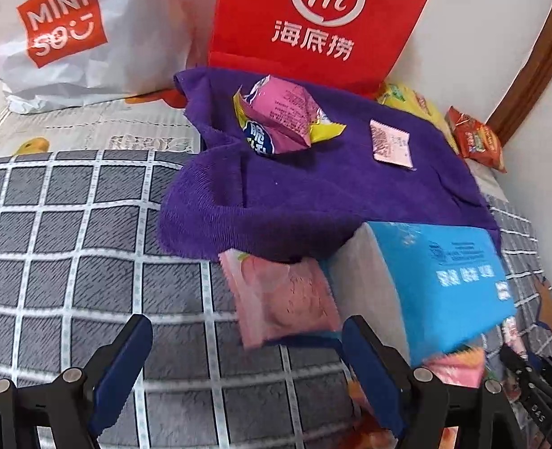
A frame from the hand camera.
What distance separates the surface at (159, 325) from the camera?
Answer:
5.4 in from the camera.
Depth to the surface at (88, 311), please.
Answer:
4.9 in, roughly.
Give me the depth of the surface at (206, 433).
Answer:
I'd say 4.3 in.
